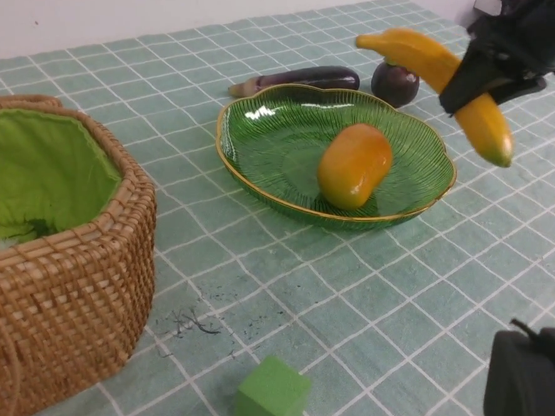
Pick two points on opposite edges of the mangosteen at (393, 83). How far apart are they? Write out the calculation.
Actual size ≈ 6.3 cm
Opposite edges: (374, 72), (415, 96)
Apparent size = √((415 − 374)² + (96 − 72)²) = 48 px
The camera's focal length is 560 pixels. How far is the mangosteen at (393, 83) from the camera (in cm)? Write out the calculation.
Depth = focal length × actual size ÷ apparent size = 560 × 6.3 ÷ 48 = 73.5 cm
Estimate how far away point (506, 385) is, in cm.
10.3
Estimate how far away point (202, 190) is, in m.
0.563
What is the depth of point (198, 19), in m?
0.855
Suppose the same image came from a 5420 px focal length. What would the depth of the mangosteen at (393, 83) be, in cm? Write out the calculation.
Depth = focal length × actual size ÷ apparent size = 5420 × 6.3 ÷ 48 = 711.4 cm
